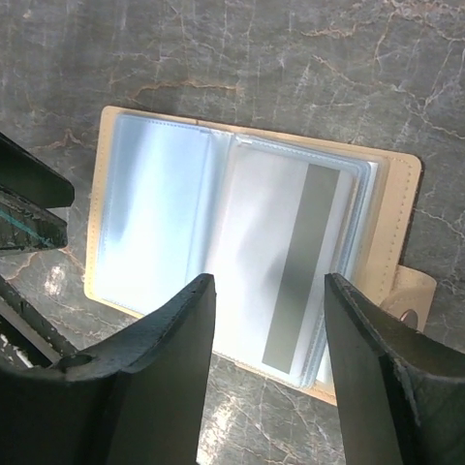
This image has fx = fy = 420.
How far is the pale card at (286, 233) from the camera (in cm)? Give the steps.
True size ≈ 9.5 cm
Edges: (258, 370), (304, 149)
Apparent size = √((304 - 258)² + (370 - 149)²) = 226 px
Distance = focal length · true size / apparent size = 420 · 9.5 / 226 = 17.7 cm
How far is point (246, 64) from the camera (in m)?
0.18
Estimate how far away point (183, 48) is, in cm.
19.8
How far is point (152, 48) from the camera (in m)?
0.21
